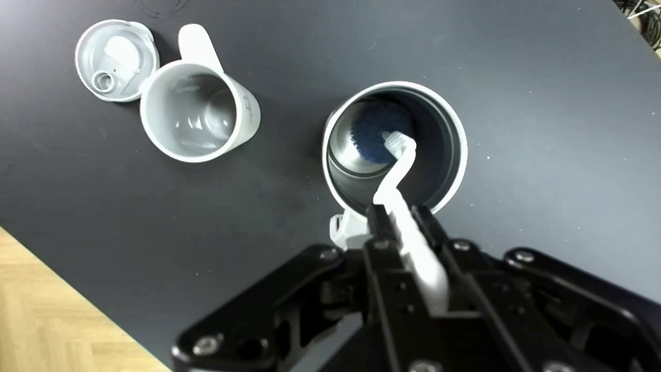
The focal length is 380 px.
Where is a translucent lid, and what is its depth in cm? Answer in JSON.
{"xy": [116, 64], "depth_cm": 42.1}
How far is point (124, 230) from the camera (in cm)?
47.0
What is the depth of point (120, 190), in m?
0.460
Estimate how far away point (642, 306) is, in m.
0.098
